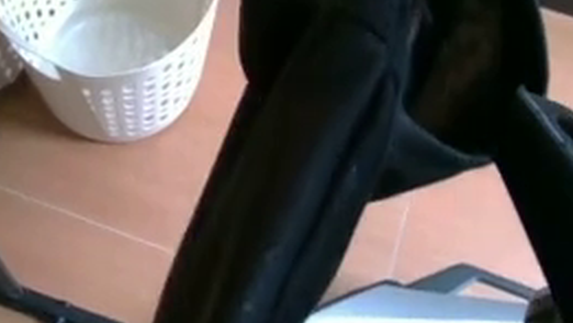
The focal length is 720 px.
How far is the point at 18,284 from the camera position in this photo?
115.4 centimetres

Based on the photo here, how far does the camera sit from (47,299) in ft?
3.915

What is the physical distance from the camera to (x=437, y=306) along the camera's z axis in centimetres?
104.6

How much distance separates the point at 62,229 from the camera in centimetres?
126.3

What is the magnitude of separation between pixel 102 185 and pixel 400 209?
1.851 feet

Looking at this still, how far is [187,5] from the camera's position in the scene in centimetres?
143.6

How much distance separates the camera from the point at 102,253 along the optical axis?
1.251 meters

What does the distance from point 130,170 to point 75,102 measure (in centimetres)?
19.3

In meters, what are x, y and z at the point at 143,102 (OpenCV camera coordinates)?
(-0.247, -0.102, 1.208)

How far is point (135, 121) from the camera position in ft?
4.172

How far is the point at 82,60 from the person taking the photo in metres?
1.351

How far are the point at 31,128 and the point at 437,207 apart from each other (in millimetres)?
794

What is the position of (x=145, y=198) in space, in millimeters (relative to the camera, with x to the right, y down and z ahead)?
(-262, 69, 1305)

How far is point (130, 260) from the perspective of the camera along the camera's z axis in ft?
4.109

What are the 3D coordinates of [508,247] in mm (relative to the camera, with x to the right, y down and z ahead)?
(401, 157, 1389)

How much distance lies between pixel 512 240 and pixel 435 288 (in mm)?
368
